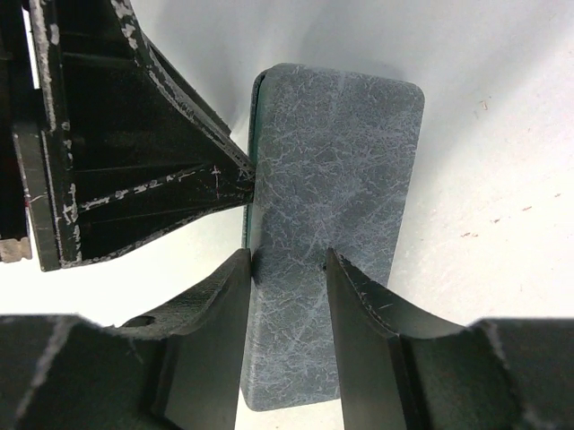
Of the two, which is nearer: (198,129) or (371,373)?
(371,373)

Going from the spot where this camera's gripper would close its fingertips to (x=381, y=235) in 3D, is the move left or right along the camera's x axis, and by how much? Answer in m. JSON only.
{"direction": "right", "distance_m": 0.042}

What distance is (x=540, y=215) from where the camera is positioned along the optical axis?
183mm

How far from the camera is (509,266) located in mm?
192

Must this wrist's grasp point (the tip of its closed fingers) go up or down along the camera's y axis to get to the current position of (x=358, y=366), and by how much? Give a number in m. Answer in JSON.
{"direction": "down", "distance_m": 0.018}

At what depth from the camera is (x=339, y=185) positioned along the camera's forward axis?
0.152m

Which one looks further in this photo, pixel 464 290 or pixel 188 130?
pixel 464 290

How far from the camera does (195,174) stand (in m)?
0.131

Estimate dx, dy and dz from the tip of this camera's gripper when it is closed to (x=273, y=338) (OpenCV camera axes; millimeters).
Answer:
(-8, 42, 16)

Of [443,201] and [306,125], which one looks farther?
[443,201]

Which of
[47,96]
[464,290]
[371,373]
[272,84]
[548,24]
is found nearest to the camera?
[371,373]

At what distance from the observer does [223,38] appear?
185 millimetres

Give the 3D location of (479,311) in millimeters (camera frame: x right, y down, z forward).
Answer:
(105, 56, 201)

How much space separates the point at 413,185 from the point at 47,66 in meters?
0.162

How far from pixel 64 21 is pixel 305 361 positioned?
0.160 m

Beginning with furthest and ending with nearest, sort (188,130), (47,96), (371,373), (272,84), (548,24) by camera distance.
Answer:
(548,24)
(272,84)
(188,130)
(47,96)
(371,373)

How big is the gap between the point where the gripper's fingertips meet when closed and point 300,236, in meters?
0.009

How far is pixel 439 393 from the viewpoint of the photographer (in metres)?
0.046

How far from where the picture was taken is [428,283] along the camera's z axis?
0.662 ft

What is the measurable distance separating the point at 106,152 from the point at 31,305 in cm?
22.0

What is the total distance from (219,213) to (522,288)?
0.571 feet

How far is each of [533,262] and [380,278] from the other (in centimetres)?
8.7

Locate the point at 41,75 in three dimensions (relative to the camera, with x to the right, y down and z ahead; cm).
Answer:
(-6.1, -3.3, 8.6)

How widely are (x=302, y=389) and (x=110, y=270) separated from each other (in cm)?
14.6

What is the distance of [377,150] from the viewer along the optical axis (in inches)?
5.97

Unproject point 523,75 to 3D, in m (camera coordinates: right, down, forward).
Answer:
(0.108, -0.065, 0.168)

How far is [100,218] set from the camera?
11.6cm
